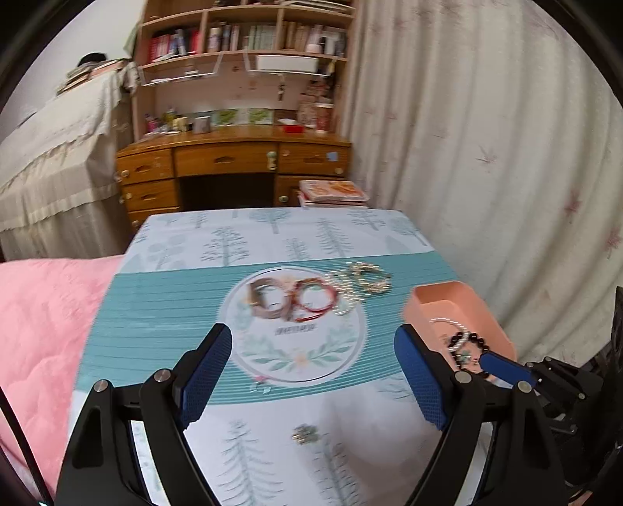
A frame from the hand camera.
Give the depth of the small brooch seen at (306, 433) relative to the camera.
about 7.9 inches
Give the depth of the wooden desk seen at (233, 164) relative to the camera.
about 38.6 inches
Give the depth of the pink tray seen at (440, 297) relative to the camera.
about 14.1 inches
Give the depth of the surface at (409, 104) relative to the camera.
about 23.9 inches
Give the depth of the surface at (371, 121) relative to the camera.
about 34.9 inches
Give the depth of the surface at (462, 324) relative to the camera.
about 12.9 inches
